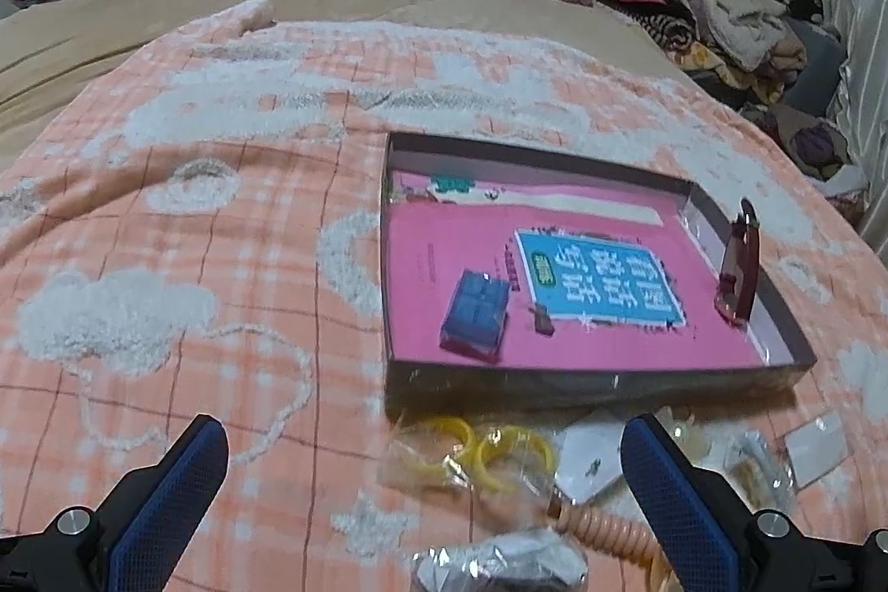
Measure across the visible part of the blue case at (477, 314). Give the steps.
Real span ≈ 3.2 cm
Edge pixels: (449, 307), (505, 322)
Span in the image = sqrt((505 - 449)^2 + (322 - 307)^2) = 58 px
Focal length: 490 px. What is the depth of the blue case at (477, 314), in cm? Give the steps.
Distance from the camera = focal length * real span / span in the image = 490 * 3.2 / 58 = 27.0 cm
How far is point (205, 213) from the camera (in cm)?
32.4
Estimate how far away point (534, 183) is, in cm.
40.8
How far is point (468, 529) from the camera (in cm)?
20.6
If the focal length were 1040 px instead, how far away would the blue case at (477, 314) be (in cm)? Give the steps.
Distance from the camera = focal length * real span / span in the image = 1040 * 3.2 / 58 = 57.4 cm
